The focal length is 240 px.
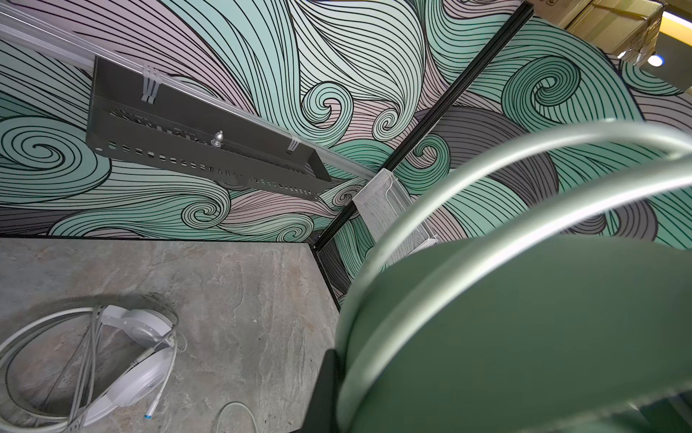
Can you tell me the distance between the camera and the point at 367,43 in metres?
0.522

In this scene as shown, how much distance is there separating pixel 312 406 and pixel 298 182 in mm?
471

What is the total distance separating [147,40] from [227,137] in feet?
0.559

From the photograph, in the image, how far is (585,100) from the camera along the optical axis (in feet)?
1.797

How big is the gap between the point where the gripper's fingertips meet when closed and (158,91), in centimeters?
48.3

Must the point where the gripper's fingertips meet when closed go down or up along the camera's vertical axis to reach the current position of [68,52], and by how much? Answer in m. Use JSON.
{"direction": "up", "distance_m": 0.262}

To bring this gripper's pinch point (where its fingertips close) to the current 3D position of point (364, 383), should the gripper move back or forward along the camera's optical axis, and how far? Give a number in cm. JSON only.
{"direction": "back", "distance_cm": 3.6}

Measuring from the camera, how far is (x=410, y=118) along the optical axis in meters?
0.751

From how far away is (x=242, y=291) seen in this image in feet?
2.272

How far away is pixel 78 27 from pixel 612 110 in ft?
3.142

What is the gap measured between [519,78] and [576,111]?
0.156 m

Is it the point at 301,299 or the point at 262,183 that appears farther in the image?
the point at 301,299

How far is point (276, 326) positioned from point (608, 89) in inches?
37.48

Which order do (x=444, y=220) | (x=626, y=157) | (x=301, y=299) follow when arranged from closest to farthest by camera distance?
(x=626, y=157), (x=444, y=220), (x=301, y=299)

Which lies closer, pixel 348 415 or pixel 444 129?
pixel 348 415

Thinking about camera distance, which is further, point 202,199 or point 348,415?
point 202,199

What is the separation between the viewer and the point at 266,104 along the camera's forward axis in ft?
1.724

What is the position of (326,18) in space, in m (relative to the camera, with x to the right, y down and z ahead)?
(-0.026, -0.357, 0.455)

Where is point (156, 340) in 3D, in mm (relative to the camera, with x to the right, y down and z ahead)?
(-335, 200, 440)

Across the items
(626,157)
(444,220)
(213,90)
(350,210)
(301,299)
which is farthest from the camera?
(350,210)

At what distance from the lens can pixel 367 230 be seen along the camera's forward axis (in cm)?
91.9

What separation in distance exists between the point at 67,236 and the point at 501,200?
1037 millimetres

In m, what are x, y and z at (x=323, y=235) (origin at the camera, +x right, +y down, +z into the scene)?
(-0.077, 0.054, 1.043)

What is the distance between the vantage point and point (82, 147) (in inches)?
17.29

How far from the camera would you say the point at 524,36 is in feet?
2.064

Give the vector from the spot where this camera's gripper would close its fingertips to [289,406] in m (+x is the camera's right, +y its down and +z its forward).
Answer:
(-0.121, 0.362, 0.488)

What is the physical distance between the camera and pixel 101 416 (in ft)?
1.238
